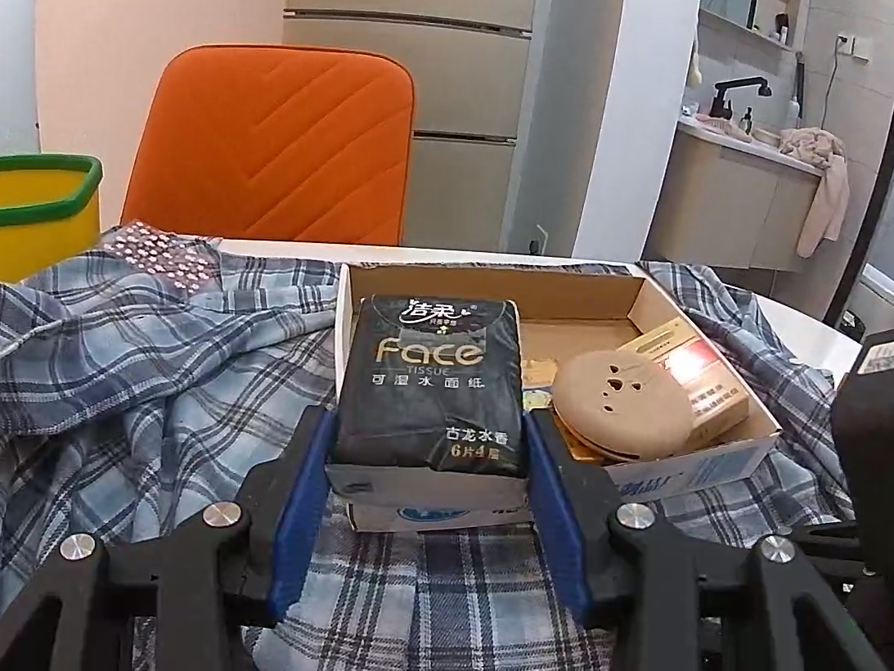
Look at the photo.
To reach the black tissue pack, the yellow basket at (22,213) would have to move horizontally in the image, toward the right.
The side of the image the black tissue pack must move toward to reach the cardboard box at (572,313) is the right.
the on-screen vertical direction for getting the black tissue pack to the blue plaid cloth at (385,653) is down
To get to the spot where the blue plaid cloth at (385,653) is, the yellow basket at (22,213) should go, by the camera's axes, 0.265 m to the right, 0.190 m down and 0.113 m back.
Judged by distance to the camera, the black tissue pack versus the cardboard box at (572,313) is closer.
